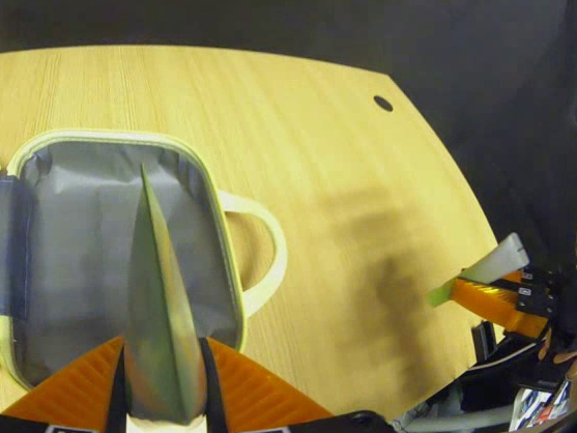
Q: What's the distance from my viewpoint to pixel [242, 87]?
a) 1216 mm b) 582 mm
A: b
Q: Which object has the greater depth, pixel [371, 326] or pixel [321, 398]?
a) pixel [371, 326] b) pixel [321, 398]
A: a
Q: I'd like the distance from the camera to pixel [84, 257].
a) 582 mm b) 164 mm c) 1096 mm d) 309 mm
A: d
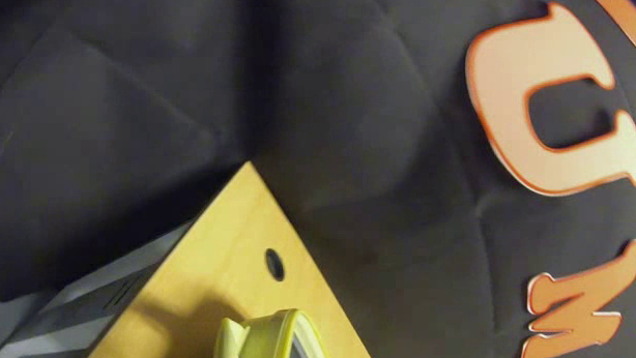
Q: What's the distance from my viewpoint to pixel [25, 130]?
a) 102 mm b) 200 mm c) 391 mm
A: c
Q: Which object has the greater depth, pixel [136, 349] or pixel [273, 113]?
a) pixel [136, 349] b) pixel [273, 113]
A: b
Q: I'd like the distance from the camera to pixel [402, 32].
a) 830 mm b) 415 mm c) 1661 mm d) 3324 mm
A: b
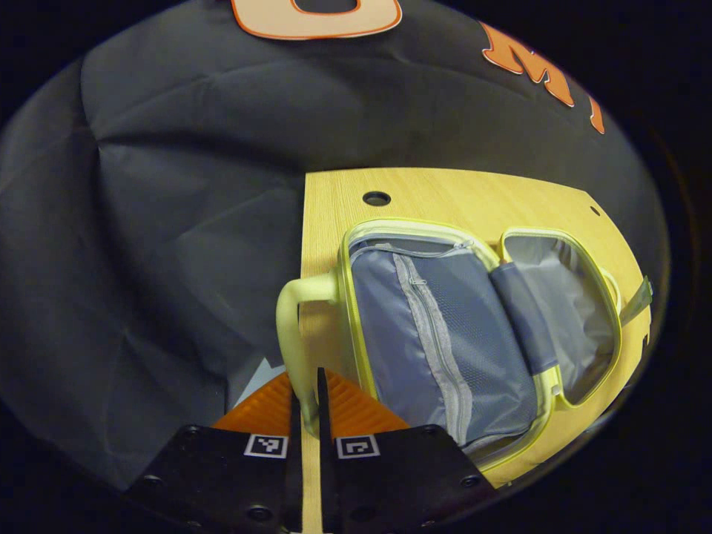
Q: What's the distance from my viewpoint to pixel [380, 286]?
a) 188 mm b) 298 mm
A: a
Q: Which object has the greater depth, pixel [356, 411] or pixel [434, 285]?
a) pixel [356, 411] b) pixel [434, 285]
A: b
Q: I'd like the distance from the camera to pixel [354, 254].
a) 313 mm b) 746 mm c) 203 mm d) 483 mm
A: c
